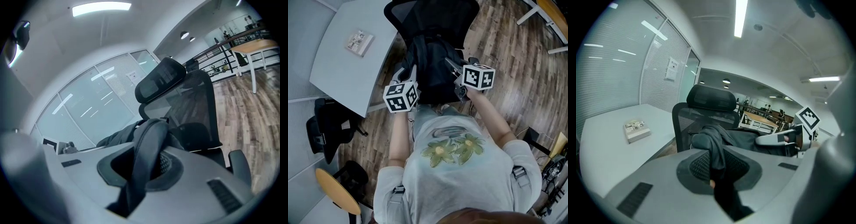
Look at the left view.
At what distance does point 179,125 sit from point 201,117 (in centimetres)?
14.3

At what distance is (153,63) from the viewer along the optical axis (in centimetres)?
210.2

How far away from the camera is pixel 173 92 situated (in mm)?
353

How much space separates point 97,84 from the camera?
1.242 meters

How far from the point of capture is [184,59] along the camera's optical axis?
2.446 metres

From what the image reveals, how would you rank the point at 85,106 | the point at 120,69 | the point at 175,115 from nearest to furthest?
the point at 175,115 → the point at 85,106 → the point at 120,69

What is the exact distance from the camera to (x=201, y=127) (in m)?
0.299

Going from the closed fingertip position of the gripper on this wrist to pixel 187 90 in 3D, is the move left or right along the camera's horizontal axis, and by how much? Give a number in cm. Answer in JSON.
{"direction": "right", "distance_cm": 24.5}

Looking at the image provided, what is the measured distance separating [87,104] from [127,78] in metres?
1.124

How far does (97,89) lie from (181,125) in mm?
1601

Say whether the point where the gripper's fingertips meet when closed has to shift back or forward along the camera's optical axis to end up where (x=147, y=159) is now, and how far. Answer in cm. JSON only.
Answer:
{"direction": "back", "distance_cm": 2.9}

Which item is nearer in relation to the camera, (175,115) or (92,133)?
(175,115)

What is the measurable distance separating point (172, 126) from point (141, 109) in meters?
0.273

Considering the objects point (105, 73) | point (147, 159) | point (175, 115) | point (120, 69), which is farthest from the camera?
point (120, 69)

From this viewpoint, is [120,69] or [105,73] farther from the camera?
[120,69]

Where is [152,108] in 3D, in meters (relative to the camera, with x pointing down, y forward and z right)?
(-0.015, 0.480, 0.076)

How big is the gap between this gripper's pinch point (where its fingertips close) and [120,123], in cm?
138.2

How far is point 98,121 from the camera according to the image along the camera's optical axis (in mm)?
1197

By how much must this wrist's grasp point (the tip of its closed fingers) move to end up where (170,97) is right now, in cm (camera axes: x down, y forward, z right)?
(-13.0, 26.6, 17.8)

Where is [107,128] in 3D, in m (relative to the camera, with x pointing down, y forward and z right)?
(0.380, 1.261, -0.717)

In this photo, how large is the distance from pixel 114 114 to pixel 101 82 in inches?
30.55

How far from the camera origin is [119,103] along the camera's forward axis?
4.674 ft

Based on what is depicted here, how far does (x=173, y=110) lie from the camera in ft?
1.276

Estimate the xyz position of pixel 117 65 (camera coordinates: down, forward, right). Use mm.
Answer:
(-1220, 1489, -657)

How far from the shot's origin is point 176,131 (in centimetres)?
41.2

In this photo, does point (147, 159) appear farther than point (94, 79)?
No

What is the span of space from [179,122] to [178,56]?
12.756ft
